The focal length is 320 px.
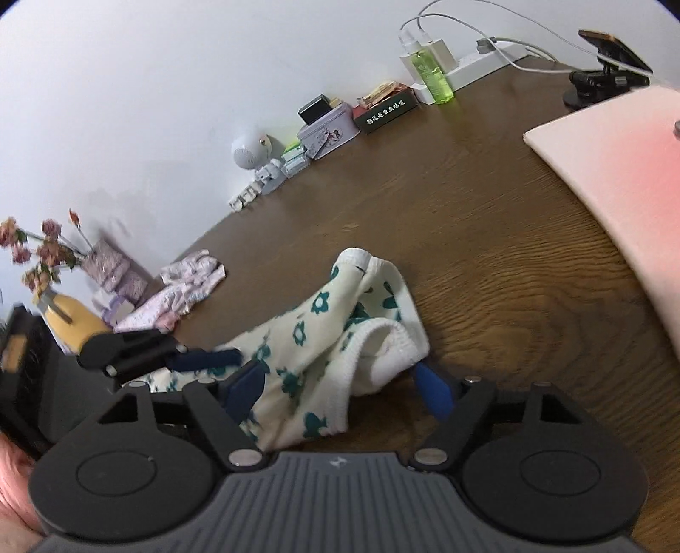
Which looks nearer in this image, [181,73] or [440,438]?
[440,438]

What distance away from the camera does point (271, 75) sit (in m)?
0.498

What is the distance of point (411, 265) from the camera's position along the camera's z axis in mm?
214

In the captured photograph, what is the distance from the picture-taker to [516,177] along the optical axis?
0.204 meters

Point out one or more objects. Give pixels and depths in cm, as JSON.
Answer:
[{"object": "yellow vase", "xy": [72, 323], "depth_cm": 68.2}]

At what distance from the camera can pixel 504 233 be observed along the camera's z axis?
176mm

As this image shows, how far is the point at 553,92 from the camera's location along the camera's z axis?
0.259 metres

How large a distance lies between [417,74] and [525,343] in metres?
0.442

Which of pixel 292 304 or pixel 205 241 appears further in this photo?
pixel 205 241

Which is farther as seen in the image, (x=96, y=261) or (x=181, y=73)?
(x=96, y=261)

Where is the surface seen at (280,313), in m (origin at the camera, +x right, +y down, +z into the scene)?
(-0.052, 0.019, 0.277)

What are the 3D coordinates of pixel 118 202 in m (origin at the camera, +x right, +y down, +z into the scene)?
(-0.614, -0.247, 0.704)

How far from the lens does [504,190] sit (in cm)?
20.3

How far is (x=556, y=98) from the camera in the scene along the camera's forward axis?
247 mm

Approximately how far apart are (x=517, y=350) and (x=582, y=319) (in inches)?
1.40

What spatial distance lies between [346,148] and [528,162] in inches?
15.31

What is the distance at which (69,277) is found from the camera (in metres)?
0.807

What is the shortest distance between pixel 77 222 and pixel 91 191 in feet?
0.492
